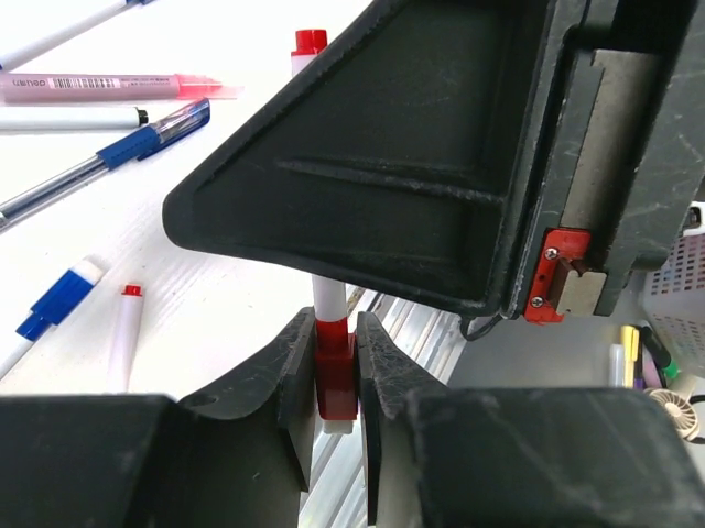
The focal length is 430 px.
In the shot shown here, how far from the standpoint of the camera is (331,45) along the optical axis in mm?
81

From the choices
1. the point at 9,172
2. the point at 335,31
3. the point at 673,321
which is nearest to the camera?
the point at 9,172

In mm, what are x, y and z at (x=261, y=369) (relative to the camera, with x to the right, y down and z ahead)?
(-20, 21, 91)

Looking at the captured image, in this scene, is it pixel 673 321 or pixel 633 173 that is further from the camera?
pixel 673 321

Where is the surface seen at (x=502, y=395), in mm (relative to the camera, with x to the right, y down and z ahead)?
(12, 10, 34)

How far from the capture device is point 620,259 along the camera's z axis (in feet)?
0.25

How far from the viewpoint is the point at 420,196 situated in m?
0.09

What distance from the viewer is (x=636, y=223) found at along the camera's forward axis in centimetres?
7.3

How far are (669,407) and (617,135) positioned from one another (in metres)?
0.65

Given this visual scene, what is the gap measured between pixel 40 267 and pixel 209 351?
90 millimetres

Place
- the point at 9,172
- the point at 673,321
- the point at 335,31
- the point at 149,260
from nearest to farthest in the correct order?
the point at 9,172, the point at 149,260, the point at 335,31, the point at 673,321

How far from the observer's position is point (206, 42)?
0.790 ft

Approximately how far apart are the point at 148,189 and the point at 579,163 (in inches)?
8.22

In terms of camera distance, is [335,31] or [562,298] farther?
[335,31]

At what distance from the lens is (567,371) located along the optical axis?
0.49 meters

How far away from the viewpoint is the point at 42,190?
19.0 centimetres

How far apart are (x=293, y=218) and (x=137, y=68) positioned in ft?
0.58

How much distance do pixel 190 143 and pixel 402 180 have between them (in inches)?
7.20

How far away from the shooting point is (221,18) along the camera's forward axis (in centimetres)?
24.7

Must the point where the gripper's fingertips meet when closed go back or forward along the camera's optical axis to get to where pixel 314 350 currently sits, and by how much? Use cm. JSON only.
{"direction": "back", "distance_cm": 3.0}

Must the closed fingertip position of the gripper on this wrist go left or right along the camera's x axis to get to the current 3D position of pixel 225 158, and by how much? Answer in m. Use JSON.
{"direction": "left", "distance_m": 0.023}

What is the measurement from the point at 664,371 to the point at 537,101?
71.1cm

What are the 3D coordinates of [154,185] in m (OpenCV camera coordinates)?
(-0.105, -0.044, 0.223)

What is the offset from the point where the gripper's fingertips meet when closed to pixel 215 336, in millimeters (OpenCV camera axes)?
(-73, 21, 93)

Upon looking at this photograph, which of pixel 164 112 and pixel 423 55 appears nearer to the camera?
pixel 423 55

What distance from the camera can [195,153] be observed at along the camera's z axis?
0.775 feet

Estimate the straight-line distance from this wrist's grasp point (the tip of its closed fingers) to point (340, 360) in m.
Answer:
0.03
